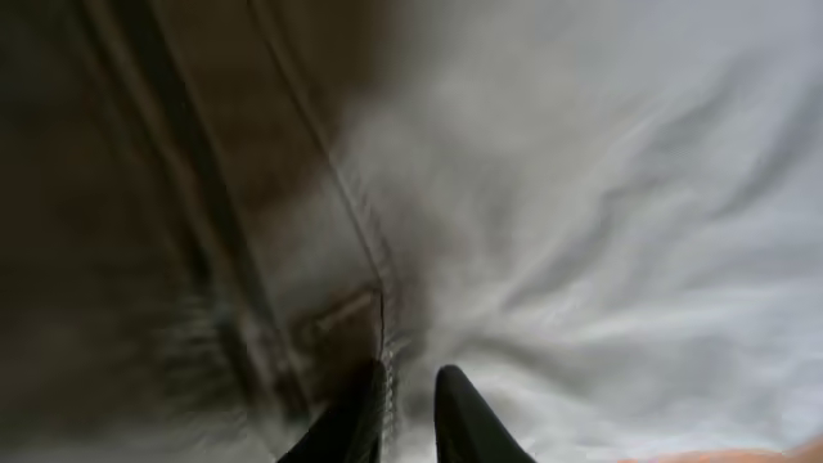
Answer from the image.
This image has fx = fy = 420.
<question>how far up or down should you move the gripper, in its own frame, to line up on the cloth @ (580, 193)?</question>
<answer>up 33 mm</answer>
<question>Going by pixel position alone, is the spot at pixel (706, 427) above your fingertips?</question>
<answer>no</answer>
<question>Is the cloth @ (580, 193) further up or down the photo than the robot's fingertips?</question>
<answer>up</answer>
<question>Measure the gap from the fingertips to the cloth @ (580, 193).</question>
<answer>65 mm</answer>
